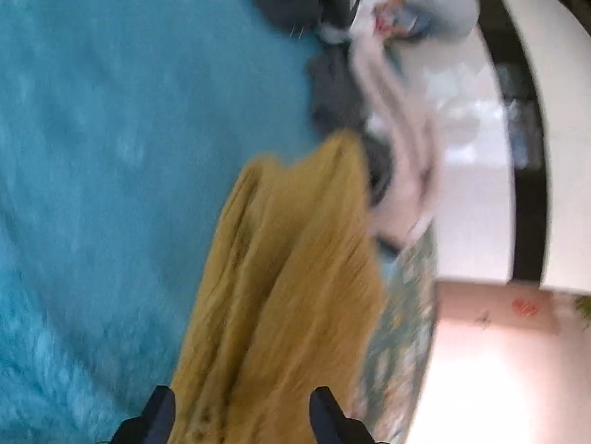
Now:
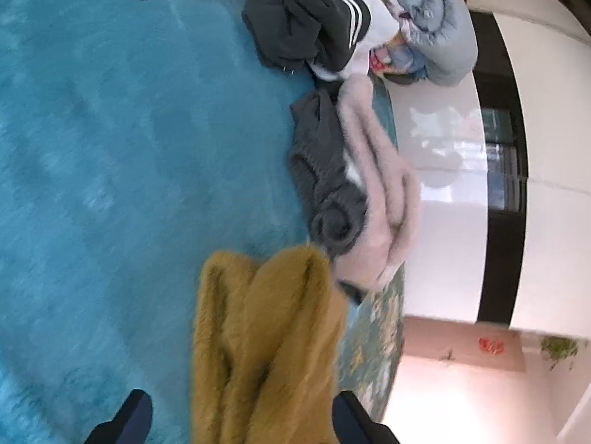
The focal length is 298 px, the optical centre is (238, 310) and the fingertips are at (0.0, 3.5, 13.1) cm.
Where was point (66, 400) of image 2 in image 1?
[108, 351]
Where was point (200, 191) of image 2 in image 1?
[229, 141]
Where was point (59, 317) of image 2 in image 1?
[99, 263]
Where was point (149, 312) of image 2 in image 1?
[191, 259]
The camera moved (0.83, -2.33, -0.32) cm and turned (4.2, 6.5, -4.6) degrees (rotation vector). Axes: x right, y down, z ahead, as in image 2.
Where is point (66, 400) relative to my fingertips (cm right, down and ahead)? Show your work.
In image 1: (108, 351)
Lens distortion: too large to triangulate
Depth: about 13.7 cm
Right of the camera: about -9.4 cm
Down from the camera: about 4.9 cm
From the fingertips = (right, down, depth) - fingertips = (-9.4, 4.9, 13.7) - (0.0, 3.5, 13.1) = (-9.4, 1.4, 0.6) cm
Between the fingers? no
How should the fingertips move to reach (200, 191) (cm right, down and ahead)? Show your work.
In image 1: (229, 141)
Lens distortion: too large to triangulate
Depth: about 20.7 cm
Right of the camera: about -2.8 cm
Down from the camera: about -8.8 cm
From the fingertips = (right, down, depth) - fingertips = (-2.8, -8.8, 20.7) - (0.0, 3.5, 13.1) = (-2.8, -12.3, 7.6) cm
Between the fingers? no
